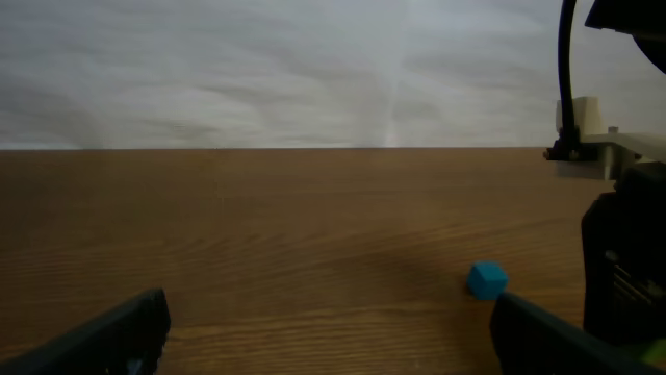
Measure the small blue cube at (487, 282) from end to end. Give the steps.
Actual size ≈ 3.7 cm
Opposite edges: (487, 261), (487, 299)
Size in pixels = 299 - 261 = 38 px
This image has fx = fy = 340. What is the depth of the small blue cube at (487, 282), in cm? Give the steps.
Distance = focal length * actual size / size in pixels = 340 * 3.7 / 38 = 33.1 cm
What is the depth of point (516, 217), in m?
0.485
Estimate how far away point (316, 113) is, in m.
0.621
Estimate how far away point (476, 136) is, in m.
0.706
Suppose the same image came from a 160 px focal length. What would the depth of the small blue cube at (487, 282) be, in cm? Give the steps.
Distance = focal length * actual size / size in pixels = 160 * 3.7 / 38 = 15.6 cm
